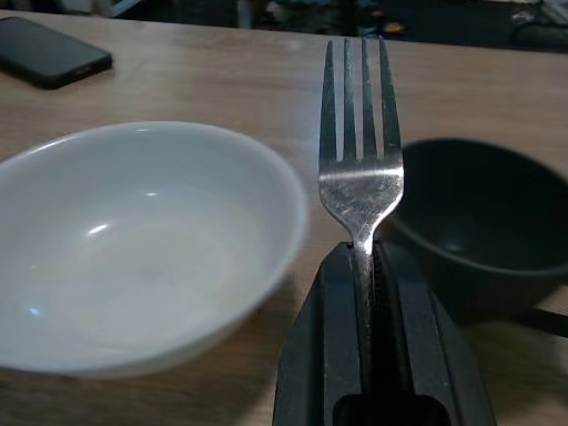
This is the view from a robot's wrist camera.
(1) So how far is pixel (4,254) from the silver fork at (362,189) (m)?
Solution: My estimate is 0.163 m.
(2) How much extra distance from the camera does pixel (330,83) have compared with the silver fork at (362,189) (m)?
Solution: Around 0.024 m deeper.
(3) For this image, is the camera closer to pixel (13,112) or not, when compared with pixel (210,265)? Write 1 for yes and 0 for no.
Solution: 0
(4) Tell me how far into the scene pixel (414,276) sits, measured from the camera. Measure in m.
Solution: Its depth is about 0.084 m.
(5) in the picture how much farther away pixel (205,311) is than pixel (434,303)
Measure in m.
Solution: Something like 0.123 m.
